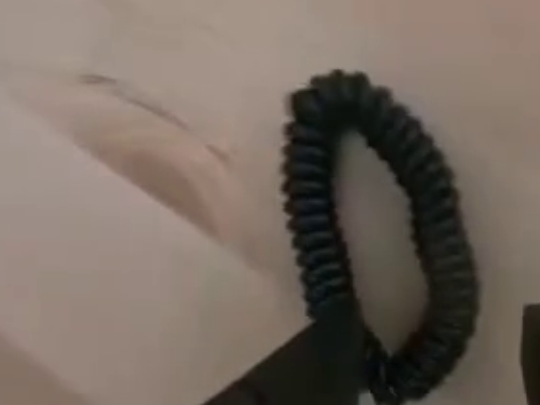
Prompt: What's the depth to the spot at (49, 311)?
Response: 140 millimetres from the camera.

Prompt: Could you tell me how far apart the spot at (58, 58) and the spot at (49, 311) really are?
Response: It comes to 52 millimetres.

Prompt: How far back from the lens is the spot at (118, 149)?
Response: Roughly 135 millimetres from the viewpoint.

